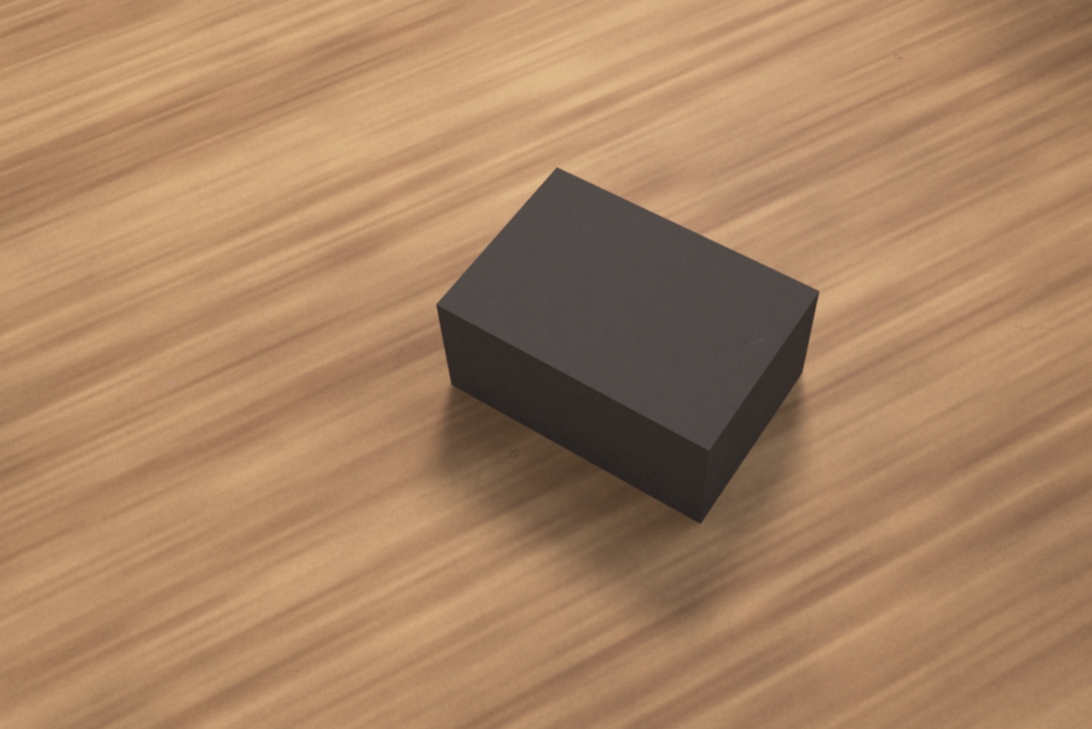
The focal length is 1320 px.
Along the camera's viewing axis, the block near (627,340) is 26.1 cm out.
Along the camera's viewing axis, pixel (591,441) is 27.3 cm out.
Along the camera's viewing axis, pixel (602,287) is 26.9 cm out.
